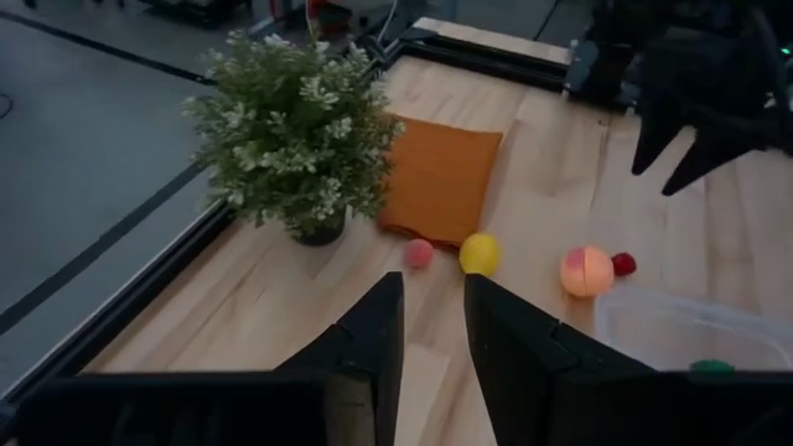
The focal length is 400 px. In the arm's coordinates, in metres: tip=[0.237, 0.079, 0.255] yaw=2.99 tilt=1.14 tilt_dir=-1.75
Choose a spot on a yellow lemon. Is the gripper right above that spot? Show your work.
Yellow lemon: at (480, 253)
Going straight down, the gripper lands: below the image
Gap right in the image ≈ 0.084 m
Gap up in the image ≈ 0.211 m
Image right, in the arm's axes = (cos(yaw), sin(yaw)) = (cos(2.99), sin(2.99)) = (-0.989, 0.151)
Image up, in the arm's axes = (-sin(yaw), cos(yaw)) = (-0.151, -0.989)
Move = gap right × image right + gap up × image up = 0.084 × (-0.989, 0.151) + 0.211 × (-0.151, -0.989) = (-0.115, -0.196) m
New position = tip + move = (0.237, 0.079) + (-0.115, -0.196) = (0.122, -0.117) m
Length of the move = √((-0.115)² + (-0.196)²) = 0.227 m
Lined up (within 0.02 m)? 0.227 ≥ 0.02, so no
